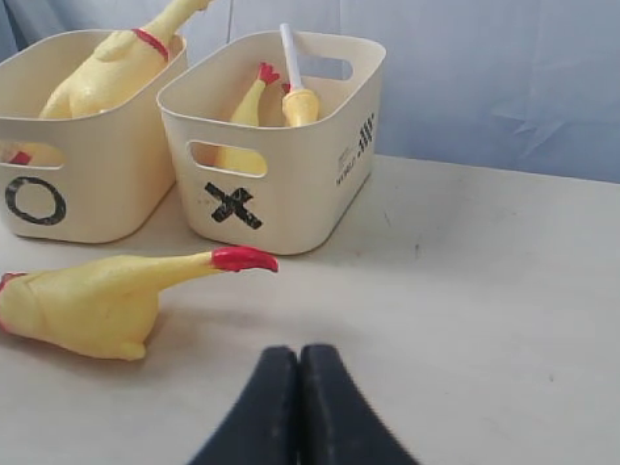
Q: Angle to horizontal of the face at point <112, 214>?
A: about 88 degrees
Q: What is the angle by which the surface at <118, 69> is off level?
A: about 35 degrees
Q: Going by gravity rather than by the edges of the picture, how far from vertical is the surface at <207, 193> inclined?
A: about 5 degrees
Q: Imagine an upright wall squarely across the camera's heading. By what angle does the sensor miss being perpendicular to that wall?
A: about 55 degrees
